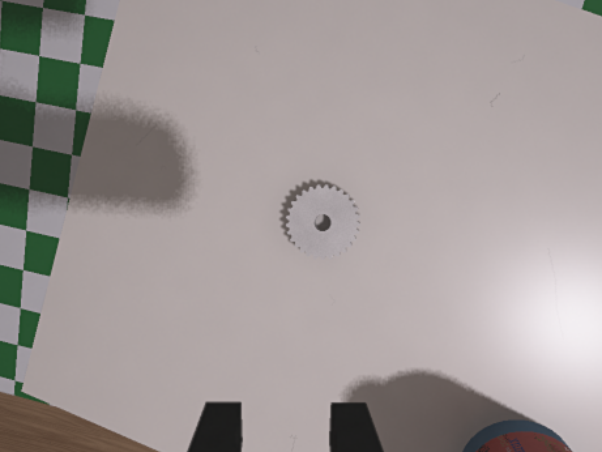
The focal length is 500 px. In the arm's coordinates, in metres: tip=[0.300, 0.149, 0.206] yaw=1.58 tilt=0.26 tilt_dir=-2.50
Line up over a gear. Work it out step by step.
Gear: at (308, 227)
Going straight down, the gripper lands at: (335, 279)
Gap right in the picture ≈ -0.016 m
Gap up in the picture ≈ 0.031 m
Picture right, in the arm's axes = (cos(yaw), sin(yaw)) = (cos(1.58), sin(1.58)) = (-0.009, 1.000)
Picture up, in the arm's axes = (-sin(yaw), cos(yaw)) = (-1.000, -0.009)
Move = gap right * picture right + gap up * picture up = -0.016 * (-0.009, 1.000) + 0.031 * (-1.000, -0.009) = (-0.031, -0.016) m
Goal = tip + move = (0.300, 0.149) + (-0.031, -0.016) = (0.269, 0.133) m
Length of the move = sqrt((-0.031)^2 + (-0.016)^2) = 0.035 m
Lined up before moving (within 0.02 m)? 0.035 >= 0.02, so no
